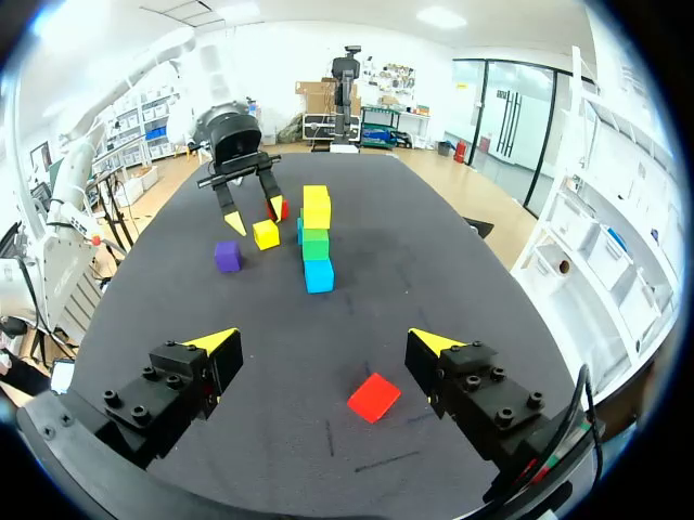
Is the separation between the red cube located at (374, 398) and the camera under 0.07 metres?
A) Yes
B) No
B)
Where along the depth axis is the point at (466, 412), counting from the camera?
0.05 metres.
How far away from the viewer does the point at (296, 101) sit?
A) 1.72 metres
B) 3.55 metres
B)
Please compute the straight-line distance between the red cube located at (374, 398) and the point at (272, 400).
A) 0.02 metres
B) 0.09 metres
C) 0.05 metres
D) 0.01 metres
B)
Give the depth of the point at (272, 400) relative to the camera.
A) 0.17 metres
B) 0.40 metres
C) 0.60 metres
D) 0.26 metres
A)
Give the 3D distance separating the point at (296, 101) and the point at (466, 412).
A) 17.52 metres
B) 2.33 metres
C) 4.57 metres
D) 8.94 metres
C)
